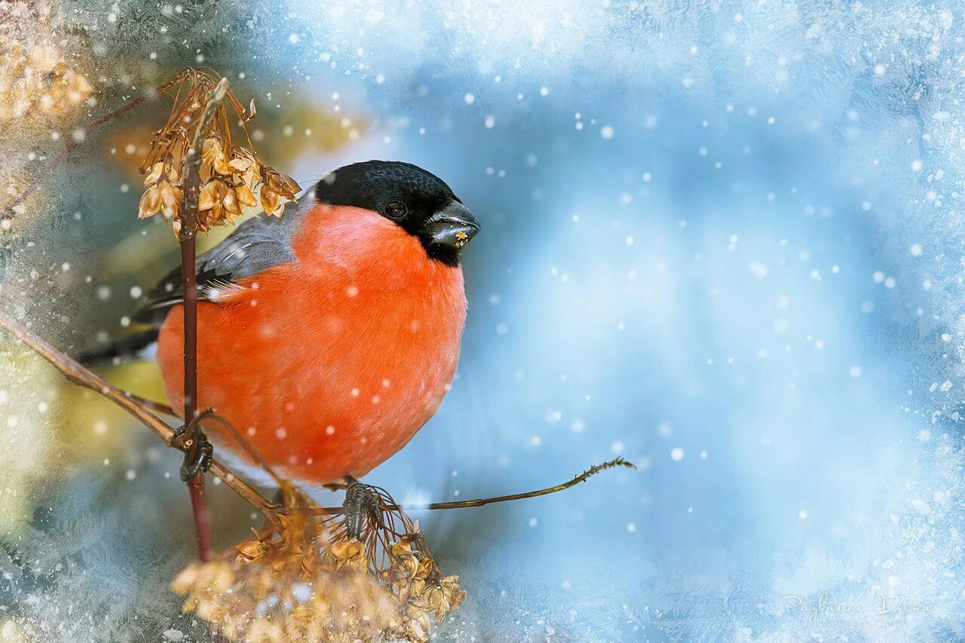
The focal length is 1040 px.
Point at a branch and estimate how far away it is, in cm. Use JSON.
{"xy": [193, 318], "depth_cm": 21.8}
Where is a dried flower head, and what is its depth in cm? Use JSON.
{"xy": [321, 583], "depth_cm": 21.2}
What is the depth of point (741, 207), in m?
0.266
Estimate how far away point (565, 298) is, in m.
0.262
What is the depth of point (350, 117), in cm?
24.6
